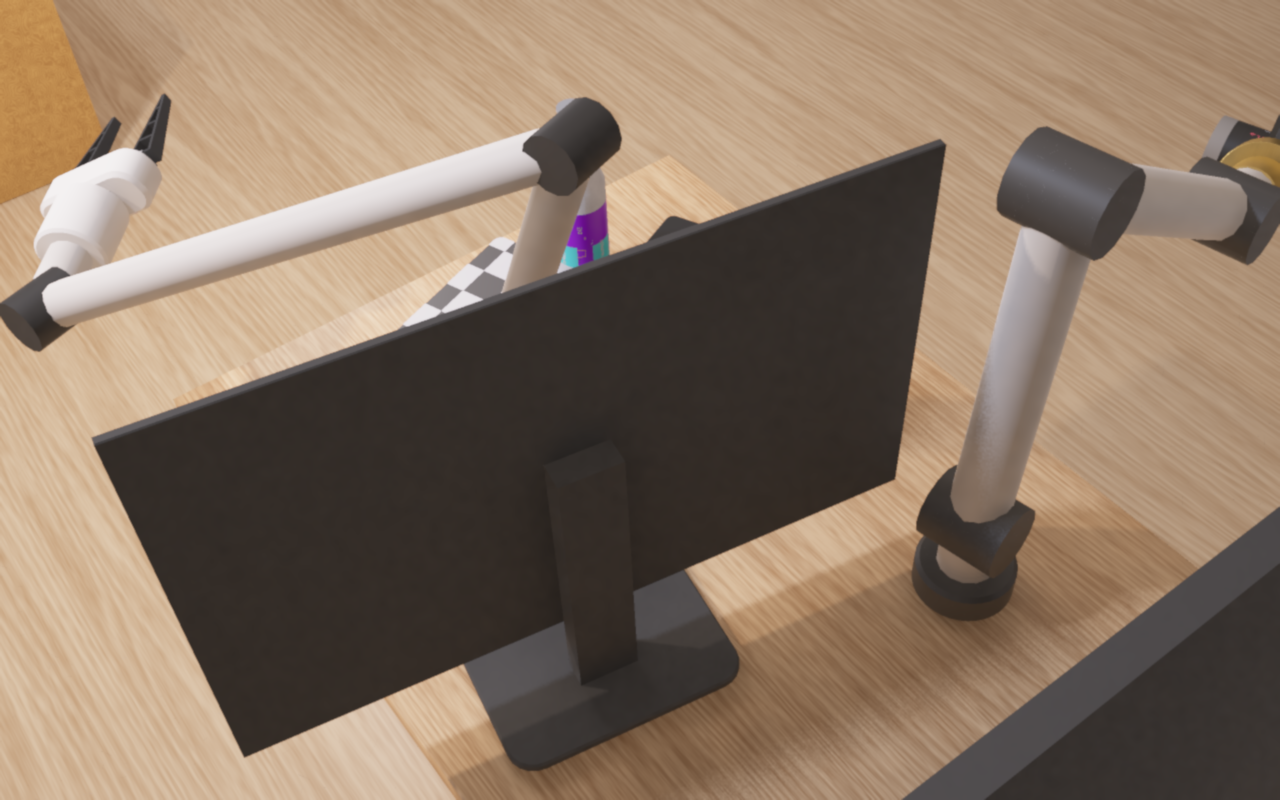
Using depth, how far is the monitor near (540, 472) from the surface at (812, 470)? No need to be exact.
Close to 278 mm.
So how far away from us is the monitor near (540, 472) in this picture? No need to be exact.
1056 mm from the camera.
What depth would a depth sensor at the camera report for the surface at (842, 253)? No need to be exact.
1047 mm, roughly.
